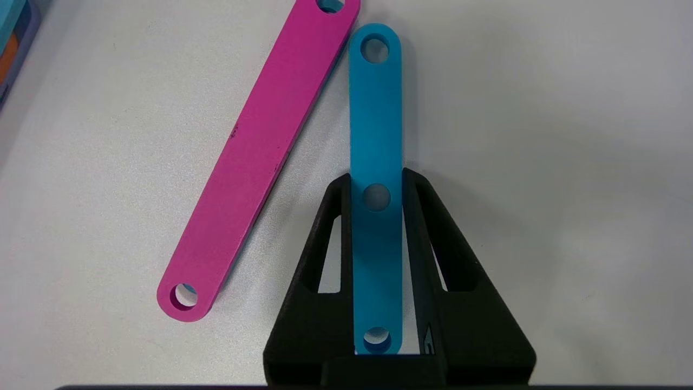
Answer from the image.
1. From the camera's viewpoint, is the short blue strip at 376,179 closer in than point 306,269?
No.
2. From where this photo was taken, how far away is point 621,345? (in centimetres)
13.5 cm.
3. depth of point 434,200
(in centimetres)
11.1 cm.
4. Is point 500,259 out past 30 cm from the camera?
No.
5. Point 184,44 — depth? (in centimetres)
12.3 cm.
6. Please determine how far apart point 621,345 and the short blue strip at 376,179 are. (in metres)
0.116 m.
